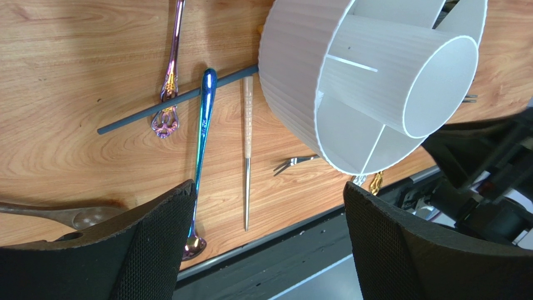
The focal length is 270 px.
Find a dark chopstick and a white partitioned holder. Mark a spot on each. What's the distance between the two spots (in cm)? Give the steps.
Dark chopstick: pixel (144, 114), depth ≈ 18.8 cm
White partitioned holder: pixel (300, 75), depth ≈ 15.3 cm
Offset in the image plane ≈ 10.6 cm
Depth offset = 18.8 - 15.3 = 3.5 cm
Straight-line distance = √(offset in the image plane² + depth offset²) = √(10.6² + 3.5²) = 11.2 cm
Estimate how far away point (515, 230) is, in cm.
39.0
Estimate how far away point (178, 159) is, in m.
0.233
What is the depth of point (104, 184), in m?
0.212
